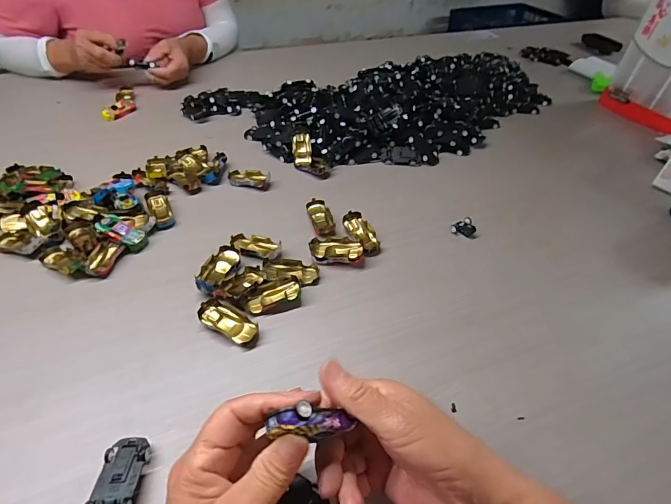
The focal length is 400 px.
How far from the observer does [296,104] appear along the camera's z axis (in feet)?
2.316

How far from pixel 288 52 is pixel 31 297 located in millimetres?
1159

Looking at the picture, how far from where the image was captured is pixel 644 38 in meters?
0.751

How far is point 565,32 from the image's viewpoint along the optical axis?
114.7 centimetres

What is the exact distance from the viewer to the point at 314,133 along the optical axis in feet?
2.120

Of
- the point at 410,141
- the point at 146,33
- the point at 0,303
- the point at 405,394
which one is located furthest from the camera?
the point at 146,33

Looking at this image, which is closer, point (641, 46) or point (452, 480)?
point (452, 480)

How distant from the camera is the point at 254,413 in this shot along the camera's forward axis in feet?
0.788

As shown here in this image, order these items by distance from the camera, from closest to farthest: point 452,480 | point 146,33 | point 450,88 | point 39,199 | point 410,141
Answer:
1. point 452,480
2. point 39,199
3. point 410,141
4. point 450,88
5. point 146,33

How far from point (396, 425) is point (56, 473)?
10.68 inches

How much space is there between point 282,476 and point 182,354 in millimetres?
205

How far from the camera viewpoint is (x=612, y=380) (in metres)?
0.405

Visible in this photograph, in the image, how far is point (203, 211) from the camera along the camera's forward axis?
0.548 meters

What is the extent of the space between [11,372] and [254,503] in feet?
1.018

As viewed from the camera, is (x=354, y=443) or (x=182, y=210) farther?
(x=182, y=210)

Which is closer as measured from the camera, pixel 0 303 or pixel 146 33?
pixel 0 303

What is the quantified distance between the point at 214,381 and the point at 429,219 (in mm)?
348

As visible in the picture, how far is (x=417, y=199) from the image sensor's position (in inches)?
23.57

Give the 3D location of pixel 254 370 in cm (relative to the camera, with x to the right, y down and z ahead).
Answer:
(-7.7, 11.2, 38.1)

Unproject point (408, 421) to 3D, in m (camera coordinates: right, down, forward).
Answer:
(0.044, 0.101, 0.239)

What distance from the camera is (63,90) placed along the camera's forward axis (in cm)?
81.8

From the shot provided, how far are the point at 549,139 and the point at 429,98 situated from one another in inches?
10.10

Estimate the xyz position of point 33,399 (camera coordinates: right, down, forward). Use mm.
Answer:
(-269, 132, 357)
